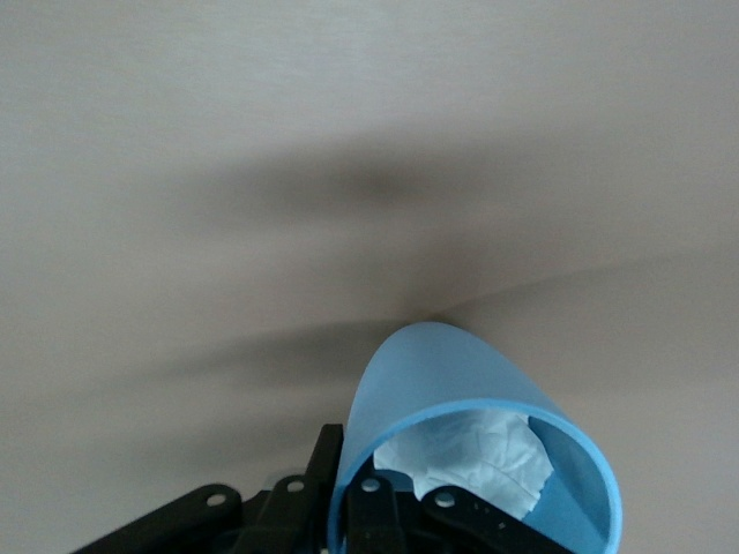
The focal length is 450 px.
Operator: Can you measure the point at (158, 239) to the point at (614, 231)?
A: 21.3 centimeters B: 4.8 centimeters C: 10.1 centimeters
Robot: A
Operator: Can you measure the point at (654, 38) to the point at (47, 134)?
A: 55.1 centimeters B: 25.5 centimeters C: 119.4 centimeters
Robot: B
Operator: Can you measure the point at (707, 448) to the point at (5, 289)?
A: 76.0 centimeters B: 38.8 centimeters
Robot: B
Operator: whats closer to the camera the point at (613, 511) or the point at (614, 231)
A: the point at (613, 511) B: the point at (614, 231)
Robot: A
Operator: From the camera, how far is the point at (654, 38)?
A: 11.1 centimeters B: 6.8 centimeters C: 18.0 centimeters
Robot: C
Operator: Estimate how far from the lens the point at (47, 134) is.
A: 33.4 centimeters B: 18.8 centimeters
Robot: B
